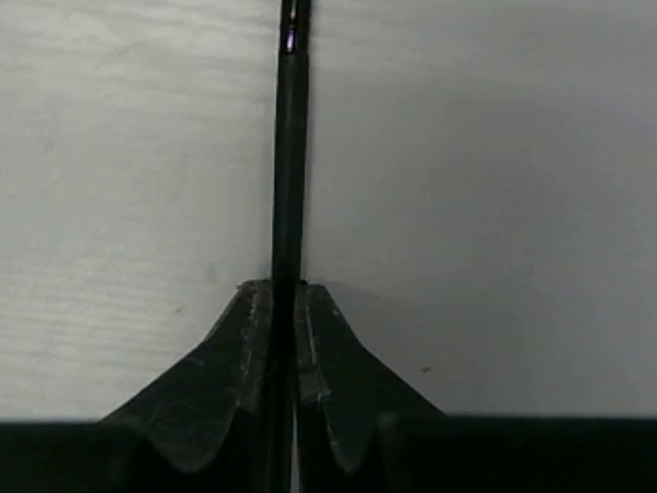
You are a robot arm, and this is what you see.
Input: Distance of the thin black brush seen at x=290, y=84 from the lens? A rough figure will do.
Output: Around 14cm.
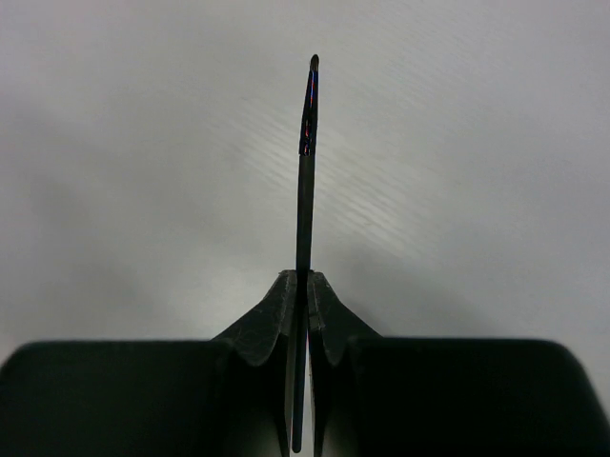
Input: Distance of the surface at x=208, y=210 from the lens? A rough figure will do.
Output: Around 22cm.
